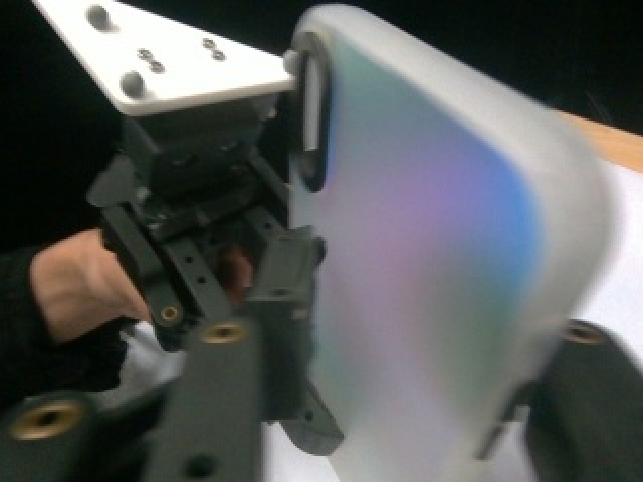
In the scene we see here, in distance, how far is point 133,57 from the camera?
14.4cm

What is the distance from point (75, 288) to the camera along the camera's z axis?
0.833 feet

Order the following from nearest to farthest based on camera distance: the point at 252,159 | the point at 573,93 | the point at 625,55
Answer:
the point at 252,159
the point at 625,55
the point at 573,93

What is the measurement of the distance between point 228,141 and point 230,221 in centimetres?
3.4

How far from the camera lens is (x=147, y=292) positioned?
0.152 m

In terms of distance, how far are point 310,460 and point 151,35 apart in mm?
243

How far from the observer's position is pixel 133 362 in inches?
14.43

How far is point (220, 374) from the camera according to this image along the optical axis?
0.064m

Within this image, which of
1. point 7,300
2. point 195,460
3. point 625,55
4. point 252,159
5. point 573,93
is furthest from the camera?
point 573,93

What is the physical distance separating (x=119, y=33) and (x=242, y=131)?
0.053 metres

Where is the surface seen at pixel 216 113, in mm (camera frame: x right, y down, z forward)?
(-40, -48, 166)

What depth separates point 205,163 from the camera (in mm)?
179

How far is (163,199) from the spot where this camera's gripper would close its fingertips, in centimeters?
10.2

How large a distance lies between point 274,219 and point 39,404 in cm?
13.2

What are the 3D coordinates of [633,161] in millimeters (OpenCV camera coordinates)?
(332, -84, 454)

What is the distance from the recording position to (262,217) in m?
0.186

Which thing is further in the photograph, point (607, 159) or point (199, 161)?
point (607, 159)

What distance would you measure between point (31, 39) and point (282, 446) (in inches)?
24.50

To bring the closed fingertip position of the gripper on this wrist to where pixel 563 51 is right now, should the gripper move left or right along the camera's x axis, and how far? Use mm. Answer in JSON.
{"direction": "right", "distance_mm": 740}

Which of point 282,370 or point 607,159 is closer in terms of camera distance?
point 282,370

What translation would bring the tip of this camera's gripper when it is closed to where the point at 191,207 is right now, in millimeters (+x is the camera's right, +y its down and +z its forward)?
(-64, -20, 67)

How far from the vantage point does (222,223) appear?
18.5 cm

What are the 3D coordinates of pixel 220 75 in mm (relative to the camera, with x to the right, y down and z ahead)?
(-34, -56, 148)

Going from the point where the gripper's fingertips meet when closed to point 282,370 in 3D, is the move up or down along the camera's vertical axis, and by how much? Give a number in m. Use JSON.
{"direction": "down", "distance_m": 0.018}

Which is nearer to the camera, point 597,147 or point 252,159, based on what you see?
point 252,159

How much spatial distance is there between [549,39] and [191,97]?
1521 mm

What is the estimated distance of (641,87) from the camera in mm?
1254
